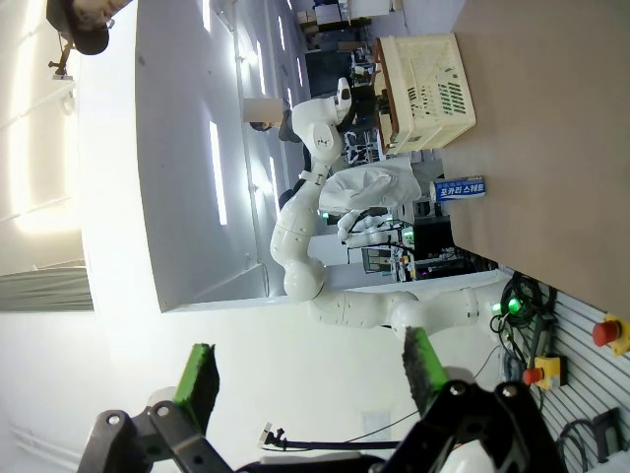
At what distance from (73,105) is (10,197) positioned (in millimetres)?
1293

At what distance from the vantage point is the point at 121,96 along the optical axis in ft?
6.412

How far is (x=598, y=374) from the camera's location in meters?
0.502

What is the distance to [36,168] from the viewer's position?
108.98 inches

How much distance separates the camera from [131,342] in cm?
211.2

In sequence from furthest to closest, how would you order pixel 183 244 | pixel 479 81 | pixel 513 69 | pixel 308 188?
pixel 183 244
pixel 308 188
pixel 479 81
pixel 513 69

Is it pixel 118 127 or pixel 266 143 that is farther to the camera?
pixel 266 143

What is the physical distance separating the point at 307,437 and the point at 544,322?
179.7cm

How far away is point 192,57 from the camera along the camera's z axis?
2.716 meters

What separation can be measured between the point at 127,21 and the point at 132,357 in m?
2.353

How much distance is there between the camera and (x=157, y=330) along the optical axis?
2071 millimetres

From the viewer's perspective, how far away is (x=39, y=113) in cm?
267.0

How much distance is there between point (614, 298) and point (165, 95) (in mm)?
2761

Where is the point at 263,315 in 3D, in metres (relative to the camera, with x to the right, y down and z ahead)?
(-0.298, 0.414, 1.973)

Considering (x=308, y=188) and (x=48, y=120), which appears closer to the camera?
(x=308, y=188)

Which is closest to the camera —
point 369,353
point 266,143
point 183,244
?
point 369,353

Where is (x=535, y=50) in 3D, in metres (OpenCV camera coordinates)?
(0.341, -0.298, 0.415)

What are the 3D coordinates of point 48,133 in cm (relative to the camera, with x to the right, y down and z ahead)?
(-267.4, -109.6, 271.3)

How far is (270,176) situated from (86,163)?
102.74 inches

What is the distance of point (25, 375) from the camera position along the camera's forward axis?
2358 mm

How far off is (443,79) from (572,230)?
0.495 m

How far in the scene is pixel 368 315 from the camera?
100.8 centimetres

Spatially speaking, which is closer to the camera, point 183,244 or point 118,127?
point 118,127
